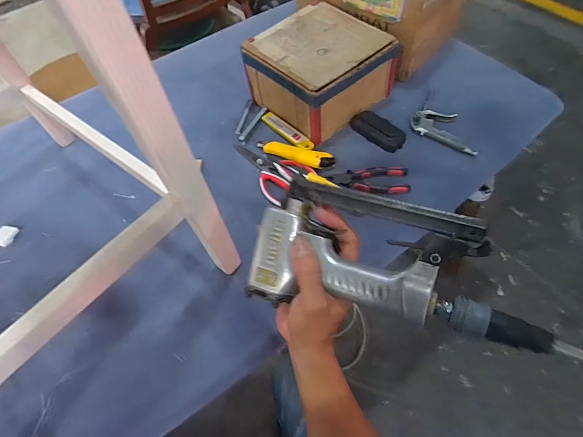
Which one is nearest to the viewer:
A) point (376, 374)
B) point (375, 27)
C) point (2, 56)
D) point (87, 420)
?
point (87, 420)

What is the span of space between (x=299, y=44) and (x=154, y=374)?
24.31 inches

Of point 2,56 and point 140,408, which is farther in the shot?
point 2,56

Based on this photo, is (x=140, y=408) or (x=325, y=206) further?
(x=140, y=408)

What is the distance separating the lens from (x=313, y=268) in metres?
0.329

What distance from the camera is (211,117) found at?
78.2 centimetres

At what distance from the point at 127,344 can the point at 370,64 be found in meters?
0.620

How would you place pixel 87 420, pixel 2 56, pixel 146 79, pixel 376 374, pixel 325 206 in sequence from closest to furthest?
1. pixel 146 79
2. pixel 325 206
3. pixel 87 420
4. pixel 2 56
5. pixel 376 374

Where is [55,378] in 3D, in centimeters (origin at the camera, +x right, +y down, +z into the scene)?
(-33.6, 22.8, 50.8)

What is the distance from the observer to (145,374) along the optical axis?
51.2cm

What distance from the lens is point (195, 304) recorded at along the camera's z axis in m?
0.535

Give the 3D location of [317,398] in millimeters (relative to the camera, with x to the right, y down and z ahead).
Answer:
(26, 179, 356)

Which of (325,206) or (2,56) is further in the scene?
(2,56)

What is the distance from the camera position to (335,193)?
0.339 metres

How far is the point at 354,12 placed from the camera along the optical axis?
29.03 inches

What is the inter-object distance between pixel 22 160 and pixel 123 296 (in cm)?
40.9

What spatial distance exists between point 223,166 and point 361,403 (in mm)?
1027

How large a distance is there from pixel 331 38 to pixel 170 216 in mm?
489

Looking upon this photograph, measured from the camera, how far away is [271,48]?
2.240ft

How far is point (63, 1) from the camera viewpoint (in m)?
0.228

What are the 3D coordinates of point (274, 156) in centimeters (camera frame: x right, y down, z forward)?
(-3.2, -12.0, 68.6)

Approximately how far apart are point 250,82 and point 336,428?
64.5cm

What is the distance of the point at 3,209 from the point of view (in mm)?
662
